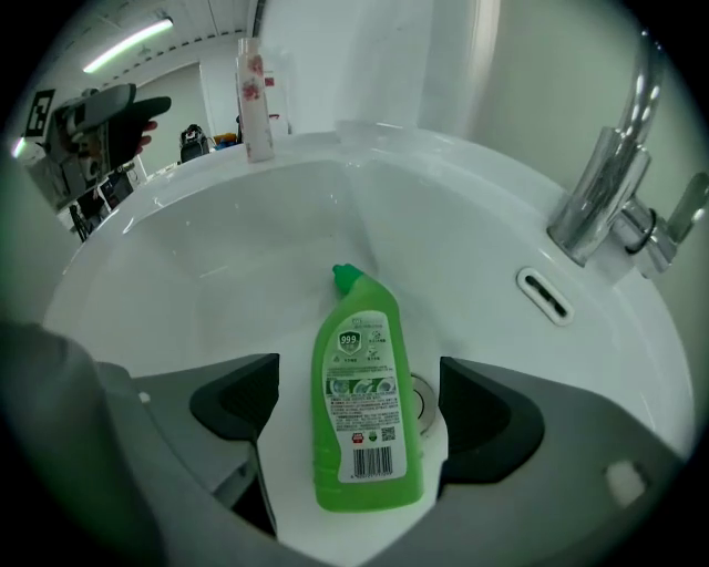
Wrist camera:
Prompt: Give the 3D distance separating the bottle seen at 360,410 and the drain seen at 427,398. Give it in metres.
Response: about 0.080 metres

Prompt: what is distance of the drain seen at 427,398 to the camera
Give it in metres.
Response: about 0.137 metres

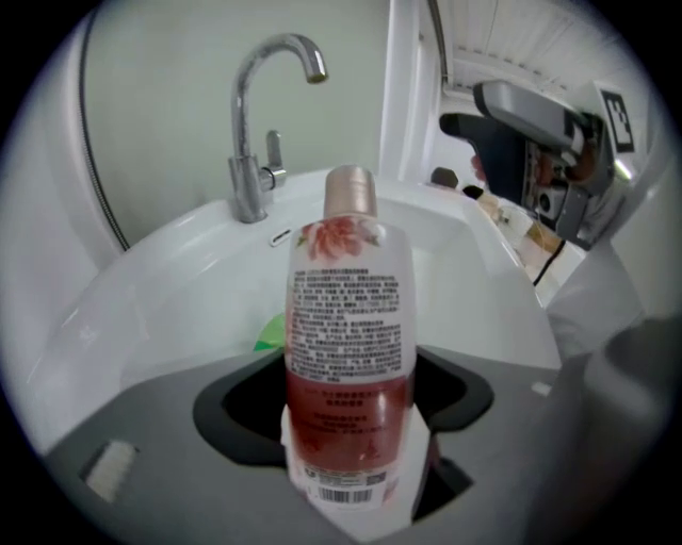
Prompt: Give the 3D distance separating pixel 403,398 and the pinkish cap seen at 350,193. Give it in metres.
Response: about 0.124 metres

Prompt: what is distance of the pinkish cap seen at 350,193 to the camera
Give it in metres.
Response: about 0.094 metres

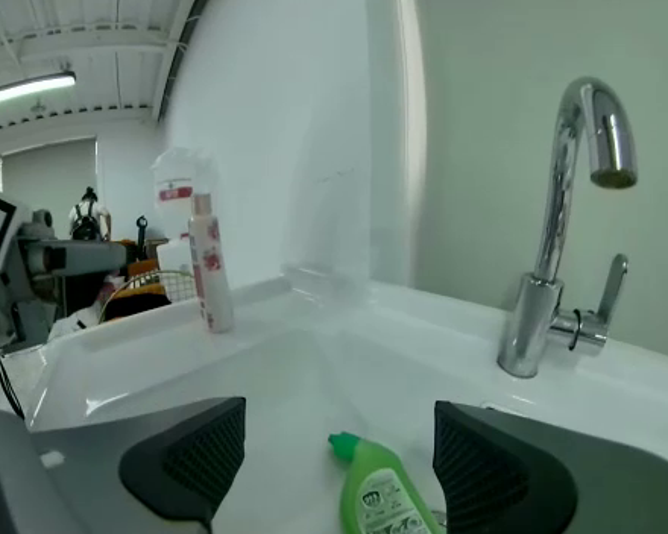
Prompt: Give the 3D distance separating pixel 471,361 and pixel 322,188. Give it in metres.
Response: about 0.400 metres

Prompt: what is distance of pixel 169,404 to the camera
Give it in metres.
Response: about 0.212 metres

